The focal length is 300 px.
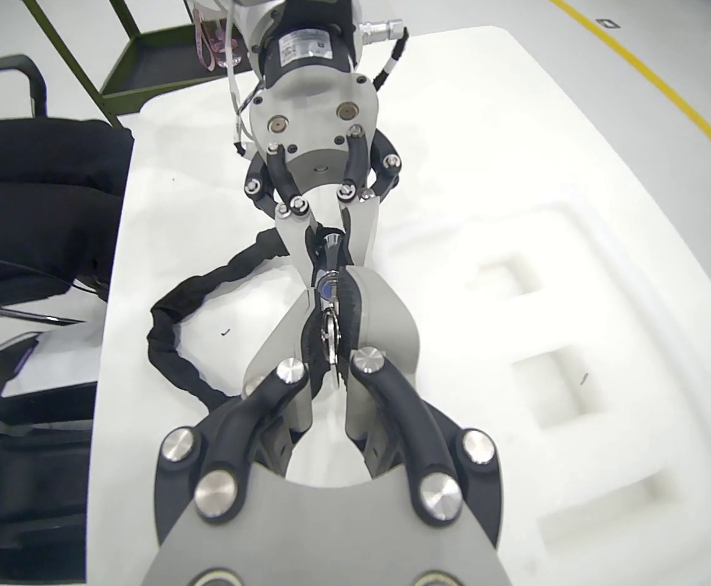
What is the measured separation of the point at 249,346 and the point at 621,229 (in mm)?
393

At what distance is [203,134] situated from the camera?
0.39 meters

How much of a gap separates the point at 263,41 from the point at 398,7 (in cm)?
210.3

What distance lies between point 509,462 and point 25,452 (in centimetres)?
77.2

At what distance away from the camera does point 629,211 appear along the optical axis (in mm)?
307

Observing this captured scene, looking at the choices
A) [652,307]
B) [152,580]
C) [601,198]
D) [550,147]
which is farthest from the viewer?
[550,147]

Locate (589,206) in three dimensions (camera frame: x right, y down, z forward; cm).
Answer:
(20.9, -7.8, 26.2)

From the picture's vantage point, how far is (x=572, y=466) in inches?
7.58

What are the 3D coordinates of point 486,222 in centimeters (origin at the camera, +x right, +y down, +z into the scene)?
(11.5, -6.2, 26.6)

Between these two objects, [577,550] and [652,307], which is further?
[652,307]

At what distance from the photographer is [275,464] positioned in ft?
0.26

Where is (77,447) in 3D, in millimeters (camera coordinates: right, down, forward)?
(-525, 293, 503)

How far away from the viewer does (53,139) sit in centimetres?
48.4

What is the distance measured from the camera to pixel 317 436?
9.43 inches

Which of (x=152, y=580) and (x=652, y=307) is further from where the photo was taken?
(x=652, y=307)

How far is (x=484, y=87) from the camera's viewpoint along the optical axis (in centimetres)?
39.5

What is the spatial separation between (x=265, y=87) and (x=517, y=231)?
228 mm

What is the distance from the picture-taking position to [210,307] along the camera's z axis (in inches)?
11.37

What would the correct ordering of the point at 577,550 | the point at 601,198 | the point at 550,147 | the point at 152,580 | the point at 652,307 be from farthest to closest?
1. the point at 550,147
2. the point at 601,198
3. the point at 652,307
4. the point at 577,550
5. the point at 152,580

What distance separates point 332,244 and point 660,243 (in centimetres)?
34.7

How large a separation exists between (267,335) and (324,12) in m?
0.24

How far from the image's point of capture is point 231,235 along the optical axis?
0.32 meters

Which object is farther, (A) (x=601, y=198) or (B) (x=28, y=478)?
(B) (x=28, y=478)
